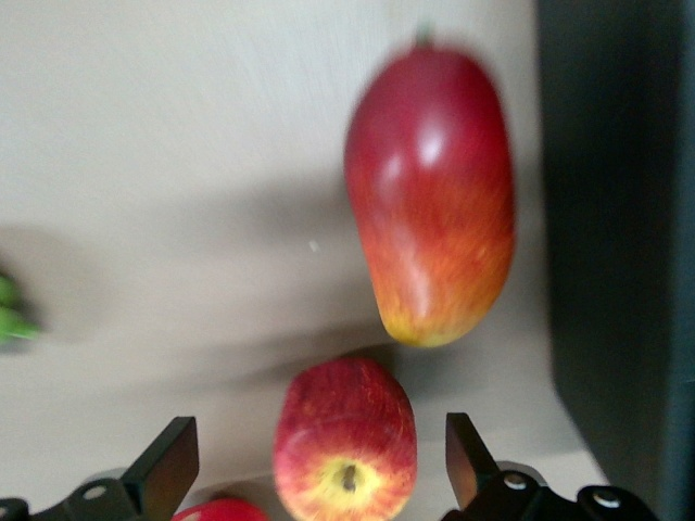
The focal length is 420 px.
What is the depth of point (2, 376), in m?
0.228
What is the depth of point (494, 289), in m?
0.163
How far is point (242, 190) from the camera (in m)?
0.195
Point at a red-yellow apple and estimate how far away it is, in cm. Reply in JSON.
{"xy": [345, 447], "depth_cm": 16.9}
